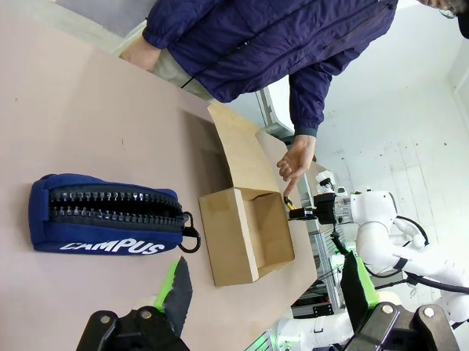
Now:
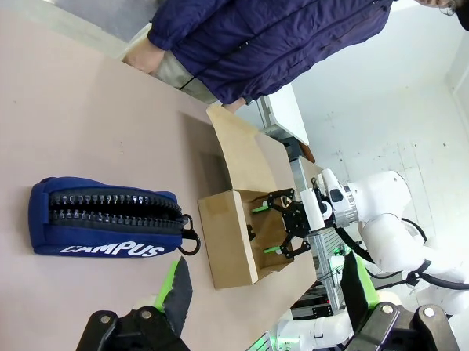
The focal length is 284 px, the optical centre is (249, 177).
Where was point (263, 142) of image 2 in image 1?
[265, 141]
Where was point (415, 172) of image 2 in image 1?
[416, 171]
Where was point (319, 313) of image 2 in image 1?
[320, 311]
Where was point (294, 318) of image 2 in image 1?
[294, 316]
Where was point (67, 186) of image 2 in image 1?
[67, 183]
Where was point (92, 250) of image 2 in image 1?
[92, 247]
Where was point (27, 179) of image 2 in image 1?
[28, 176]
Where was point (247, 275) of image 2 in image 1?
[248, 273]
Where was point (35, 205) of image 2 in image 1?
[35, 202]
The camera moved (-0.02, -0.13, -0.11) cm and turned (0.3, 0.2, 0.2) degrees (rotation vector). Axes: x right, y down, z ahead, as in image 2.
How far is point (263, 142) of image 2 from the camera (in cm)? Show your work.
Same point in image 1: (265, 141)
Lens distortion: small
Without the rotation = (265, 141) rotated by (-0.3, -0.2, -0.2) degrees = (264, 142)
Parallax in x = 264 - 263 = 1 px, too small to triangulate
Estimated depth: about 99.3 cm
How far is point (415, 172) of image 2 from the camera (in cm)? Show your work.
Same point in image 1: (416, 171)
Lens distortion: too large to triangulate
Estimated depth: about 298.3 cm
